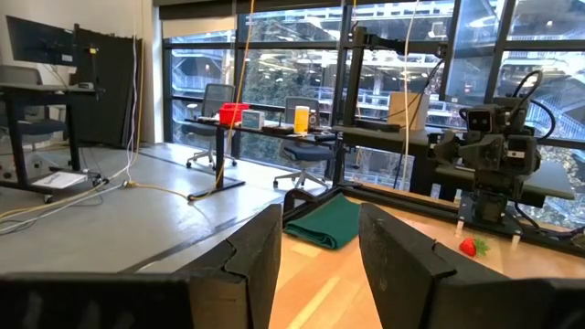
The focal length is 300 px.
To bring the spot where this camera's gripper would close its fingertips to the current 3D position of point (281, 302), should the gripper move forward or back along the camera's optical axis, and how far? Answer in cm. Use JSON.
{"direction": "forward", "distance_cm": 27.8}

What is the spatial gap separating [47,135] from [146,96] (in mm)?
1381

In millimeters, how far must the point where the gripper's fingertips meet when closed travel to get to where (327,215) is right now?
557

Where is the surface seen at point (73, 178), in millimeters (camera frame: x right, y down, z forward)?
(-1860, 93, 2460)

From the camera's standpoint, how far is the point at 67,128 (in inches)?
101.60

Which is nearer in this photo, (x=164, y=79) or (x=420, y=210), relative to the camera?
(x=420, y=210)

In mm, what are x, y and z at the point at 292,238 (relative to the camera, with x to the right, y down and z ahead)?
(-4, 133, 561)

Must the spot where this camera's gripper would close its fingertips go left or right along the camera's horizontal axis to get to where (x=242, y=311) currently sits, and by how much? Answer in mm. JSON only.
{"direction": "left", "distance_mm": 20}

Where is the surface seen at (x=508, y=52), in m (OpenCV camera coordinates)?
(1.664, -0.896, 2.281)

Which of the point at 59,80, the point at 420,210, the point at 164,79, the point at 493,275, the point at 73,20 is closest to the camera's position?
the point at 493,275

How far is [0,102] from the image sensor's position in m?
2.100

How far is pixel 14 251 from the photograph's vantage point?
1626 millimetres

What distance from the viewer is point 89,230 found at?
1905 mm

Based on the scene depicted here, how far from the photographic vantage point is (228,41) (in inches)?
140.32

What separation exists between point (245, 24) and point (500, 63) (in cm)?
260.5

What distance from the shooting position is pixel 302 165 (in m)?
2.909

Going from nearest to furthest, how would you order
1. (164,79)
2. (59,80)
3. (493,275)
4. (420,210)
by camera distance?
(493,275), (420,210), (59,80), (164,79)

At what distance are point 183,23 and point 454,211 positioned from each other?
392.8 cm

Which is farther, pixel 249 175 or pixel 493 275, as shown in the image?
pixel 249 175

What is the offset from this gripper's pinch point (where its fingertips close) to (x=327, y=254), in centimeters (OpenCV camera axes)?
(4.7, 13.3, 40.8)

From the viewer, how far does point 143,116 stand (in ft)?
12.966

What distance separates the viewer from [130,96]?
11.777ft

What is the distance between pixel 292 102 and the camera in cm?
262.1

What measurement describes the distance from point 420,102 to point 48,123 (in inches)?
114.52

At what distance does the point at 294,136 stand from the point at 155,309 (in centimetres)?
197.9

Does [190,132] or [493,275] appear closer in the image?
[493,275]

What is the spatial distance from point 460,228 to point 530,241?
136 millimetres
